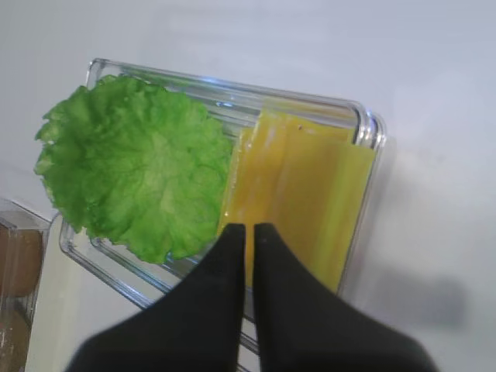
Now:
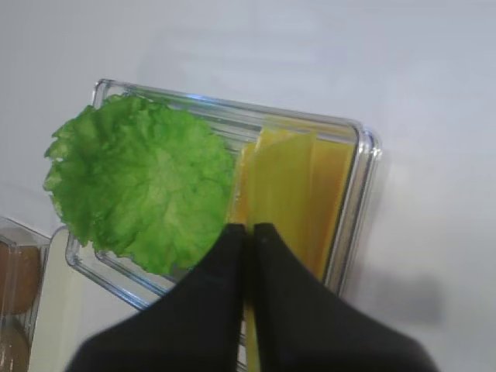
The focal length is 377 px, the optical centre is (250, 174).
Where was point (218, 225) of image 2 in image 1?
[214, 214]
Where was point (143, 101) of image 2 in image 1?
[139, 82]
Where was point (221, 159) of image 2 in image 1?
[218, 144]
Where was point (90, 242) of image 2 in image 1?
[84, 229]
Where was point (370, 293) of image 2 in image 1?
[372, 288]
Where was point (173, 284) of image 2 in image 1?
[169, 274]
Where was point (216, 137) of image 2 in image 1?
[214, 121]
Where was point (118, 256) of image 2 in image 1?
[113, 243]
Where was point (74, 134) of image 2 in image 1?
[66, 116]
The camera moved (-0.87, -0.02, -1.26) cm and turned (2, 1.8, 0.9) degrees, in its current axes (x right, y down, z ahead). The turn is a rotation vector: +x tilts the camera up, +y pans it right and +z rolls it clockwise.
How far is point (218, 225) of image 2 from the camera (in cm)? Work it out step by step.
Same point in image 1: (214, 214)
Lens distortion: small
With the camera's turn undone = (214, 214) rotated by (-2, -1.8, -0.9) degrees = (203, 228)
Shift in x = 203 - 218 = -15 px
Pixels from centre = 203 - 250 = -47 px
Depth = (focal length * move right - pixels from centre * move ahead) / shift = (377 * (-0.87) - (-47) * (-1.26)) / (-15) = (-327.99 - 59.22) / (-15) = -387.21 / (-15) = 25.8 cm
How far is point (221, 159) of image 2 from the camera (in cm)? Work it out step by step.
Same point in image 1: (218, 144)
Lens distortion: small
With the camera's turn undone = (218, 144) rotated by (-2, -1.8, -0.9) degrees = (206, 158)
Shift in x = 206 - 221 = -15 px
Pixels from centre = 206 - 250 = -44 px
Depth = (focal length * move right - pixels from centre * move ahead) / shift = (377 * (-0.87) - (-44) * (-1.26)) / (-15) = (-327.99 - 55.44) / (-15) = -383.43 / (-15) = 25.6 cm
